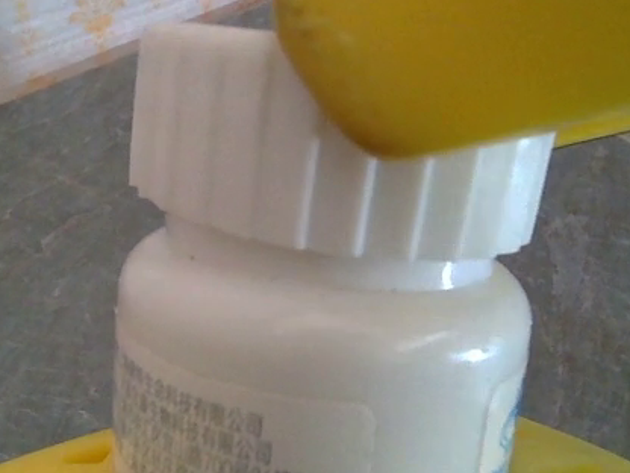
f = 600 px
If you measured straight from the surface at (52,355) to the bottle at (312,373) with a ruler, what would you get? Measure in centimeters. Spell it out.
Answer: thirty-one centimetres
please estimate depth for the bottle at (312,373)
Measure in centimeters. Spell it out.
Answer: five centimetres
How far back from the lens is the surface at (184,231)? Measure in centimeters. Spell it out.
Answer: six centimetres
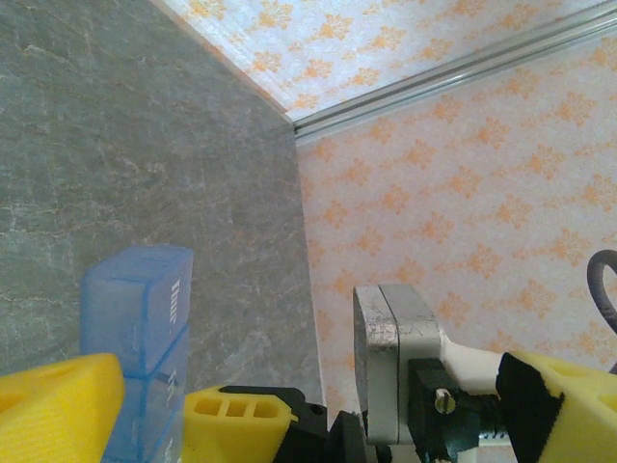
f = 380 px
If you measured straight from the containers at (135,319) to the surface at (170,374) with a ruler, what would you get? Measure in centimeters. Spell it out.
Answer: three centimetres
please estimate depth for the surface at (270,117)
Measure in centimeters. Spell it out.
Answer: sixty-seven centimetres
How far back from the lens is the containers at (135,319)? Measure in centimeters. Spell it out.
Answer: ten centimetres
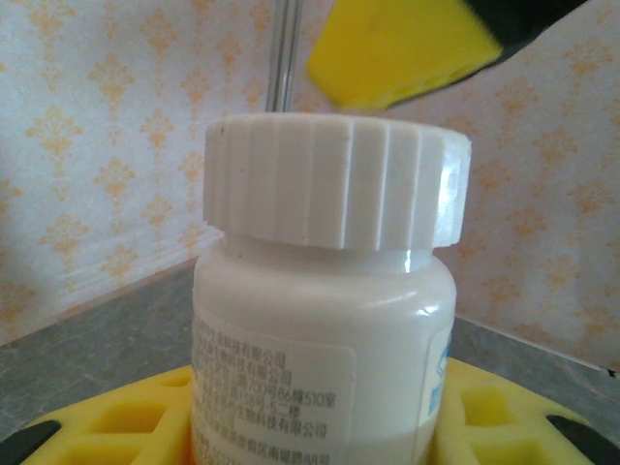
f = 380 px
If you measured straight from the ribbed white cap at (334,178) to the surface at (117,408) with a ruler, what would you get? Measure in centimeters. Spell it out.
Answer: six centimetres
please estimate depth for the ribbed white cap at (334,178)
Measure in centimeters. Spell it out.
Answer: four centimetres
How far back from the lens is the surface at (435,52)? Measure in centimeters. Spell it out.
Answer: twelve centimetres
